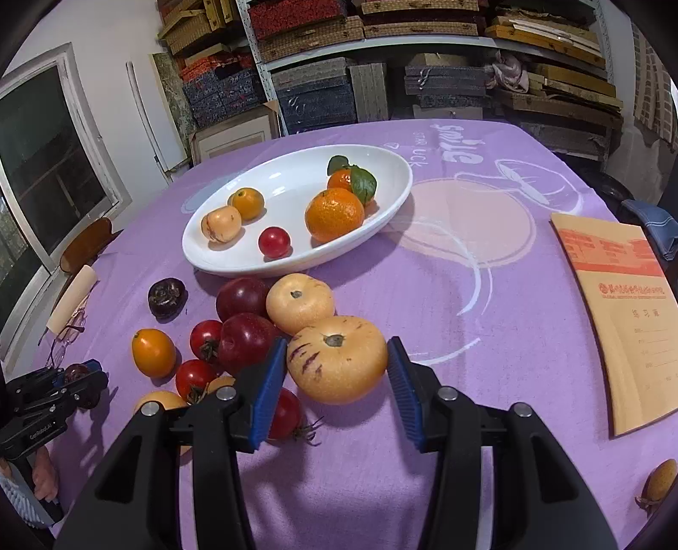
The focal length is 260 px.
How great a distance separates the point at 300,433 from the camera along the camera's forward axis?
124 millimetres

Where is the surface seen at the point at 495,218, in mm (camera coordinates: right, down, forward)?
(152, -55, 218)

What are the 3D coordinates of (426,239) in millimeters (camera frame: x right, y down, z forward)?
(75, -30, 215)

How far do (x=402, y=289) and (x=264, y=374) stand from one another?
0.406 ft

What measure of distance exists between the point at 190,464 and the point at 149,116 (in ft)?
5.625

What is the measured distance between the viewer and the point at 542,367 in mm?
115

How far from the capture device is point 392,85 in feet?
3.527

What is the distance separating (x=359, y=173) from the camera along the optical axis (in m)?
0.224

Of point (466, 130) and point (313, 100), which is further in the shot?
point (313, 100)

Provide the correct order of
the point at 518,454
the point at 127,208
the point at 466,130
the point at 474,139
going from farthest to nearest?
the point at 127,208, the point at 466,130, the point at 474,139, the point at 518,454

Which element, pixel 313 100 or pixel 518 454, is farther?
pixel 313 100

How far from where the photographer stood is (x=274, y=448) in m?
0.120

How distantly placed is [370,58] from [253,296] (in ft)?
4.689

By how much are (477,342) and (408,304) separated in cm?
5.4

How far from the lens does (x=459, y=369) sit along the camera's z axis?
0.131m

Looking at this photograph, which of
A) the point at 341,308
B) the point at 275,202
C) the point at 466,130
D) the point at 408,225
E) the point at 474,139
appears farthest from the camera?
the point at 466,130

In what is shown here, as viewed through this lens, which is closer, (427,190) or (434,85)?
(427,190)

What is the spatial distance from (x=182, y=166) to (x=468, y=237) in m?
1.734

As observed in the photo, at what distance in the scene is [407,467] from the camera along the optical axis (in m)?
0.100

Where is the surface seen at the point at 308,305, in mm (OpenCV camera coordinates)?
(-18, 18, 154)

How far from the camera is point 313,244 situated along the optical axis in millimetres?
227

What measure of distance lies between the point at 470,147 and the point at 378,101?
976mm

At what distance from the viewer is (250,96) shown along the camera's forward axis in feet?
3.874
